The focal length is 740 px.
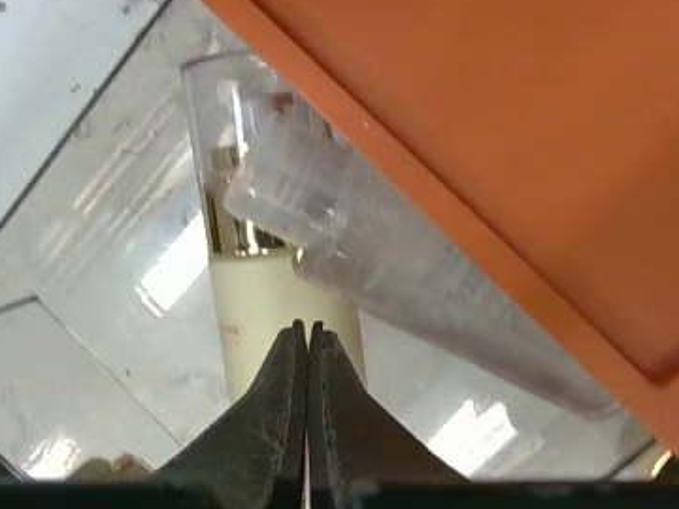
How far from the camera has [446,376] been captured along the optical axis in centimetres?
32.3

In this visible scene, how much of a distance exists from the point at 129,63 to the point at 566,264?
0.239 meters

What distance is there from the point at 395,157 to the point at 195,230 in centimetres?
18.9

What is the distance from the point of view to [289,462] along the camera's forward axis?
0.275 feet

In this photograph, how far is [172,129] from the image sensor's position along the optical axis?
0.332 m

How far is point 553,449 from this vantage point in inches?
12.53

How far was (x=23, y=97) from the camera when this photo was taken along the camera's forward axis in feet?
1.131

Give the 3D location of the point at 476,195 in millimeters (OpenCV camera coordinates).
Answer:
(31, -13, 166)

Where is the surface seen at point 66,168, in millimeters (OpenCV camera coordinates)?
(-129, -41, 346)

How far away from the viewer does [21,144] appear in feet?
1.144

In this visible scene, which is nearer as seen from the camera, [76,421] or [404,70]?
[404,70]

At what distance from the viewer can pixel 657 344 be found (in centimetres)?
16.3

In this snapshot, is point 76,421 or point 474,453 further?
point 76,421

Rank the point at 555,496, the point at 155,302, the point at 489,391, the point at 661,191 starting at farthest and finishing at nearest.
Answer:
the point at 155,302, the point at 489,391, the point at 661,191, the point at 555,496

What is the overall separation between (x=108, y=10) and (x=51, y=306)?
0.144m

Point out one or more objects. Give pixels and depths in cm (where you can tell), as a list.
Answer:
- cream gold-capped tube [251,296]: 20.7 cm
- slim grey stick [446,310]

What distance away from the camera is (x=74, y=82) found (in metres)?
0.338
